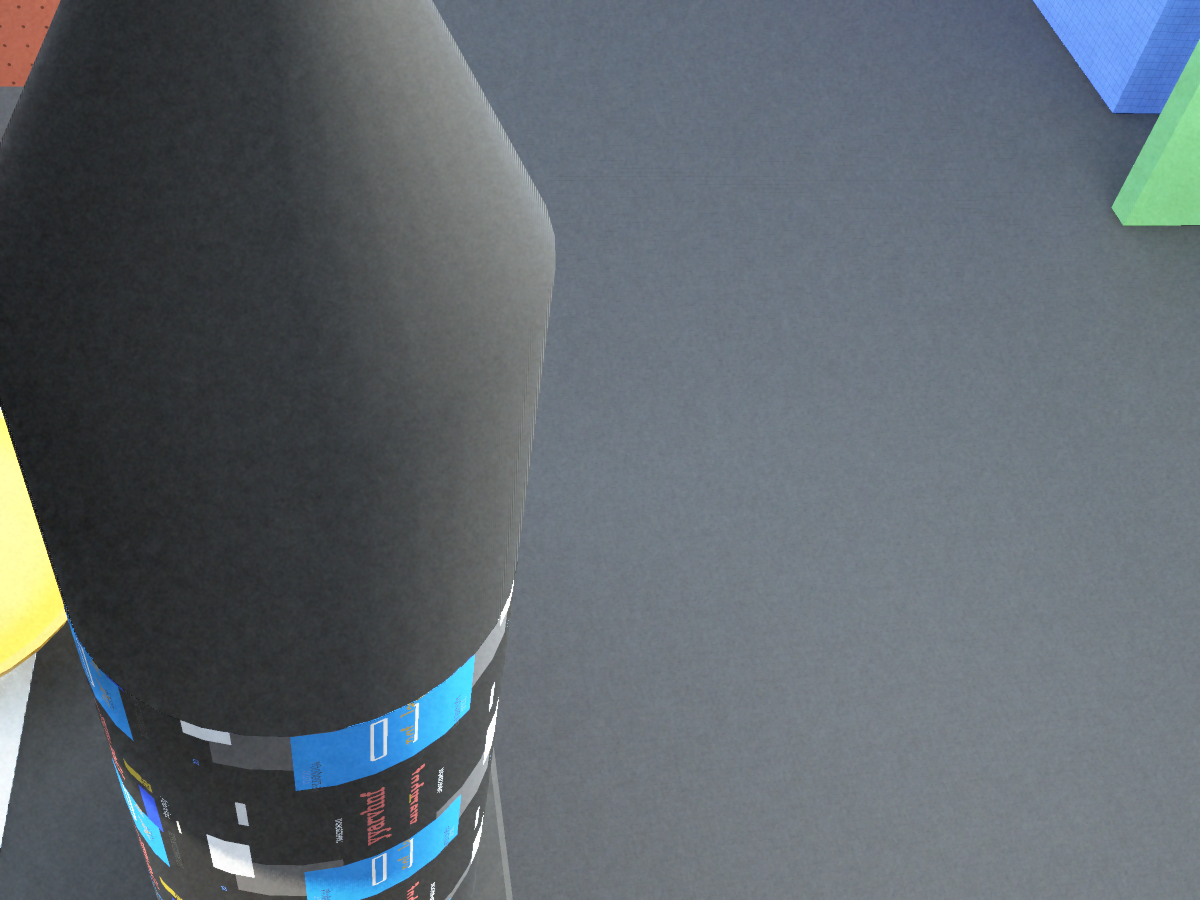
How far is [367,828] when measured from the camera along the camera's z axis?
0.264m

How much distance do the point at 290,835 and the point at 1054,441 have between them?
1.367 m

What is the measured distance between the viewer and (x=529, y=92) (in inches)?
71.73

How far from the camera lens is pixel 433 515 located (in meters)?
0.198

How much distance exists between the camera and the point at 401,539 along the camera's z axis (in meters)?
0.198

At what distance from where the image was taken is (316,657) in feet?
0.695

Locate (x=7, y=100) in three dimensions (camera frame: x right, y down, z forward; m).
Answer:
(-0.267, -0.158, 0.586)

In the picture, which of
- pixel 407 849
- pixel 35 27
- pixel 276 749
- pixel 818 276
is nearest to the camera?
pixel 276 749

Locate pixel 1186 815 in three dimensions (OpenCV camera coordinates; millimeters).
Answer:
(537, 334, 1189)

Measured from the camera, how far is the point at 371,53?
0.161 m

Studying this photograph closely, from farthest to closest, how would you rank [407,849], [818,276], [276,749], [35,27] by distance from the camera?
[818,276] → [35,27] → [407,849] → [276,749]

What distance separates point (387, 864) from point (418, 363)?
148mm

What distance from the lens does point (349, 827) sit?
0.856 ft

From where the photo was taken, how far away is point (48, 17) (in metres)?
0.876

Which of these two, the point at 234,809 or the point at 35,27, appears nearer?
the point at 234,809

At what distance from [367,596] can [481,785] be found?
0.117 meters

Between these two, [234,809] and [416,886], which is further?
[416,886]

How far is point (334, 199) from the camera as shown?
6.43 inches

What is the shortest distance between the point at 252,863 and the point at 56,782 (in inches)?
5.56

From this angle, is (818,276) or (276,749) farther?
(818,276)

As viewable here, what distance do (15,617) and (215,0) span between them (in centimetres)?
30.9

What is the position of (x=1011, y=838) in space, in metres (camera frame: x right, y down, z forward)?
(0.365, 0.344, 1.151)

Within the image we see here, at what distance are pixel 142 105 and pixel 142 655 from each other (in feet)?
0.323
